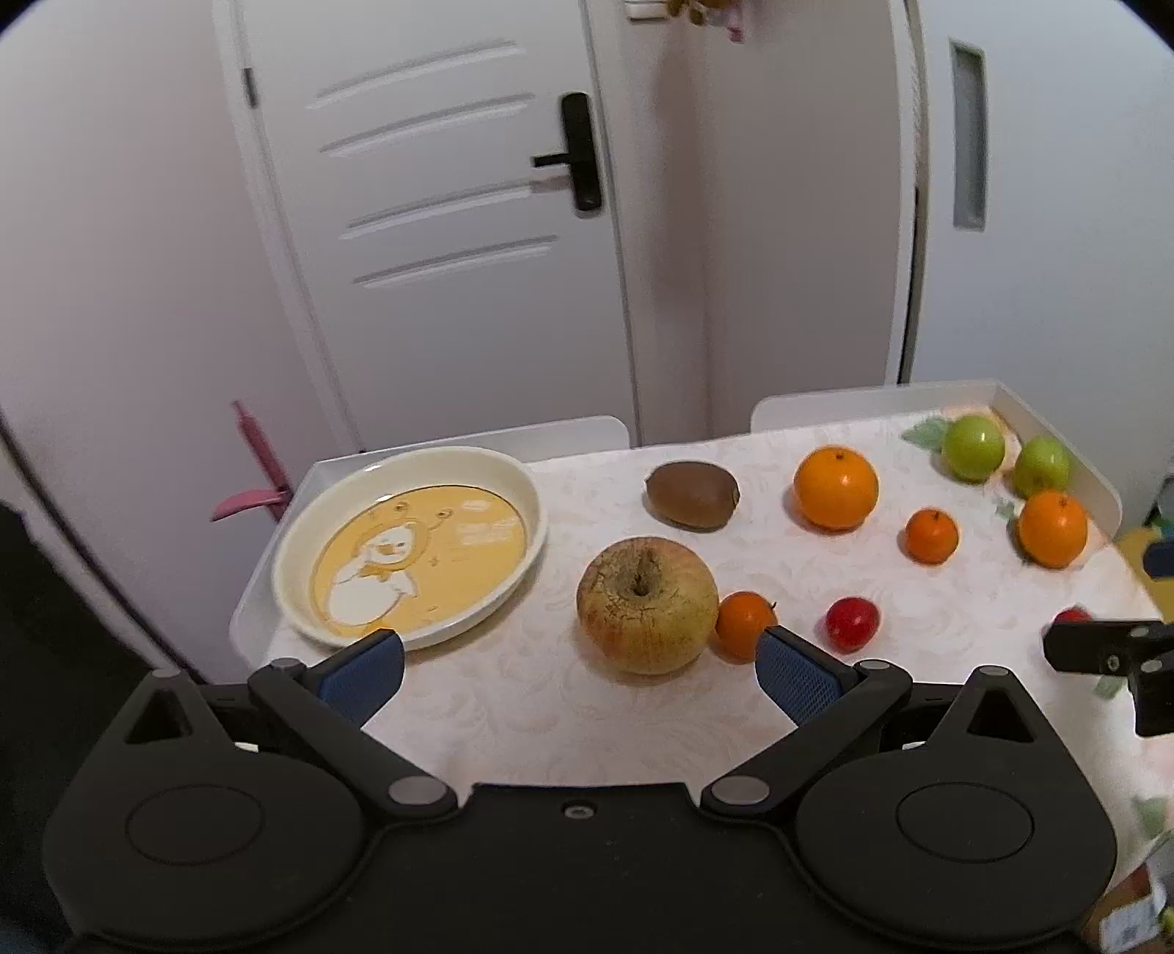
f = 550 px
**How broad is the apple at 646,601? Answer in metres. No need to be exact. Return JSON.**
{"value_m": 0.08}

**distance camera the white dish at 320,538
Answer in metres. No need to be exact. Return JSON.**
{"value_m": 0.40}

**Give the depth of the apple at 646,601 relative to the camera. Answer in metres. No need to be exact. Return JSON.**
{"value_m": 0.28}

